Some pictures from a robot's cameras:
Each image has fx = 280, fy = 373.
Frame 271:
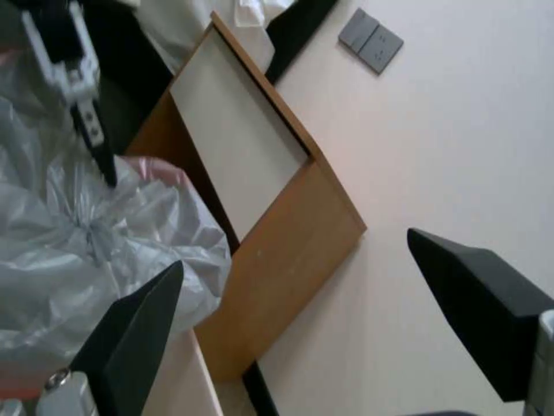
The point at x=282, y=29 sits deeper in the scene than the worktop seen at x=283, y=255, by thirty-five centimetres.
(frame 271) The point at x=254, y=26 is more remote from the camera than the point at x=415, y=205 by ten centimetres.
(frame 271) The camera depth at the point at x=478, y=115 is sixty-two centimetres.
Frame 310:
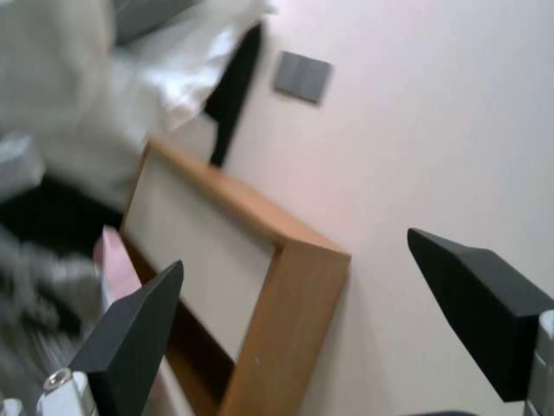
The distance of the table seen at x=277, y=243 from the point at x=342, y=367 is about thirty-nine centimetres.
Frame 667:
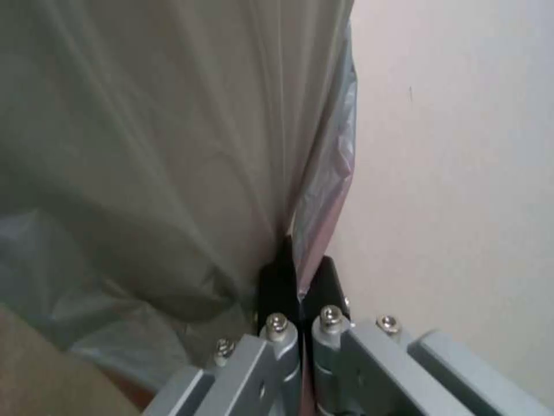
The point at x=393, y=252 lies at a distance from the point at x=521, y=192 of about twenty-three centimetres.
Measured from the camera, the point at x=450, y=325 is fifty-eight centimetres away.
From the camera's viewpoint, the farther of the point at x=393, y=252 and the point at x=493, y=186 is the point at x=393, y=252.
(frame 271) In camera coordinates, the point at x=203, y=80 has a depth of fifty-seven centimetres.
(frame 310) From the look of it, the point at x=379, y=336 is sixty-two centimetres from the camera.
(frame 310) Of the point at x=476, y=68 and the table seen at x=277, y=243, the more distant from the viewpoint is the point at x=476, y=68.
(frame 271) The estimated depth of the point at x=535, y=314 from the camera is seven centimetres.
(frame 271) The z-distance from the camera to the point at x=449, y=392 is fifty-four centimetres.
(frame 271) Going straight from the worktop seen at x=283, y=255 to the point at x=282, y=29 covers sixty centimetres.
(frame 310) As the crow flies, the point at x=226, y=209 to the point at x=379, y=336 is forty-one centimetres.
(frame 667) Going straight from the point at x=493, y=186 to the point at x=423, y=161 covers twelve centimetres.
